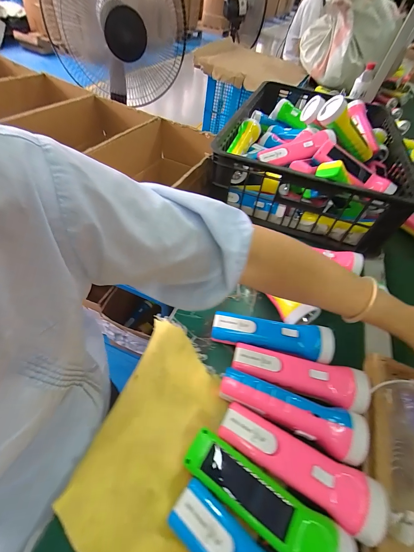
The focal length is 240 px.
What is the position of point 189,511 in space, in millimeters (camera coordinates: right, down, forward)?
(-16, 215, 222)

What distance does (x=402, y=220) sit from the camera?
0.431m

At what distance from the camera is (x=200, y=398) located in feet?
1.014

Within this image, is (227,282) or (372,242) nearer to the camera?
(227,282)

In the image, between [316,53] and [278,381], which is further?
[316,53]

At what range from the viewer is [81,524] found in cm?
22.9

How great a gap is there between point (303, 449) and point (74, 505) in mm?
236

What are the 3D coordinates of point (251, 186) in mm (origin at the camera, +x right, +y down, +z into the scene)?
(98, -197, 536)

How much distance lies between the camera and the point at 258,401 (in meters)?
0.282

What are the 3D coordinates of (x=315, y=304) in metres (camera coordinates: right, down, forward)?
(0.136, 0.036, 0.304)

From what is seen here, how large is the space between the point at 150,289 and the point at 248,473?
0.692ft

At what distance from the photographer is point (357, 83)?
101.3 centimetres

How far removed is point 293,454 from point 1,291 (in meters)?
0.296

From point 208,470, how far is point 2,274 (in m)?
0.249

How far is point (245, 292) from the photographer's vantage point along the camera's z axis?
16.73 inches

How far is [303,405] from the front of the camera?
27.7cm

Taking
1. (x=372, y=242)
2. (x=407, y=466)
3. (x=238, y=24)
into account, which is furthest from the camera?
(x=238, y=24)

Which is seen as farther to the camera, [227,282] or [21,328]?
[227,282]

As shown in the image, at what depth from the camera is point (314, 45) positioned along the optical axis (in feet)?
3.879

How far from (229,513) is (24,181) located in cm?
31.5

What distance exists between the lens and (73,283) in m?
0.173

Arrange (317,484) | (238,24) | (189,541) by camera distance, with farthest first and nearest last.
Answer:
(238,24) → (317,484) → (189,541)

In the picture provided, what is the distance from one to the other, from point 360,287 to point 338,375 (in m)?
0.118
